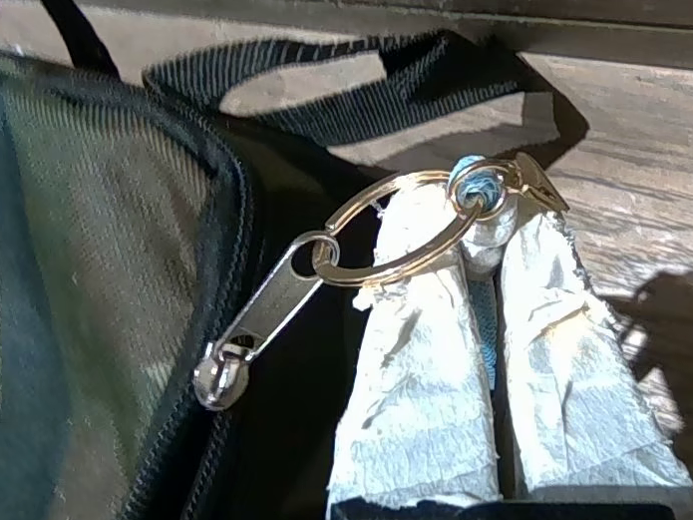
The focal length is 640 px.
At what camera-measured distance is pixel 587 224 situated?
0.255m

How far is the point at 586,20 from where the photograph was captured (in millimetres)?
205

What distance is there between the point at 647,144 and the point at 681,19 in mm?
61

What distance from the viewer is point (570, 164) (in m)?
0.256

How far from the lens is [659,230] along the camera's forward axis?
0.238 m

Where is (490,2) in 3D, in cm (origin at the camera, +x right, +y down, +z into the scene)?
(5.0, -9.0, 21.6)

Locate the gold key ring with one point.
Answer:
[392, 226]

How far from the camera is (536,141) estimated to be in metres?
0.258

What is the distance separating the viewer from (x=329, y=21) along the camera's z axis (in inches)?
11.28

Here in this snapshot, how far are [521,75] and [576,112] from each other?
27 millimetres

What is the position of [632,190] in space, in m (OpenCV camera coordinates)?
(0.113, -0.027, 0.242)

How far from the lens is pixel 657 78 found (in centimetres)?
22.4

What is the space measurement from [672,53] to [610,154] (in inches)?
1.94

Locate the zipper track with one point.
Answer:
(222,202)

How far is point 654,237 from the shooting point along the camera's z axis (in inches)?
9.40

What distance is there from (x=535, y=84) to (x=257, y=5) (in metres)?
0.136
